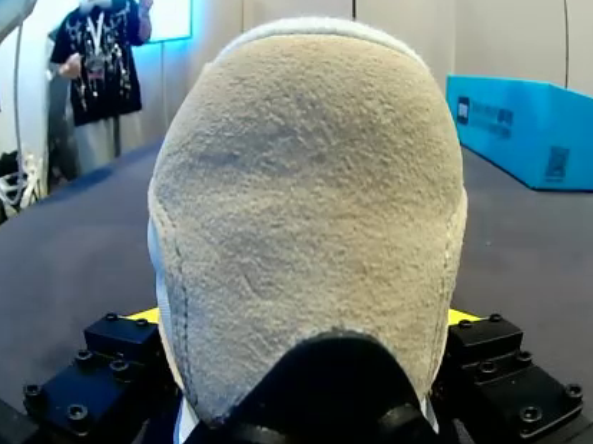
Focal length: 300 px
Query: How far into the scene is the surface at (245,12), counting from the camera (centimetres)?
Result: 158 cm
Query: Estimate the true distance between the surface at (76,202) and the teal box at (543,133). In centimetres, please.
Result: 57 cm
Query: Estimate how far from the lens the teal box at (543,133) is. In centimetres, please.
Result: 27 cm
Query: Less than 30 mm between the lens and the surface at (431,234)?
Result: no
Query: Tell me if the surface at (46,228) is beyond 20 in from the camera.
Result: no
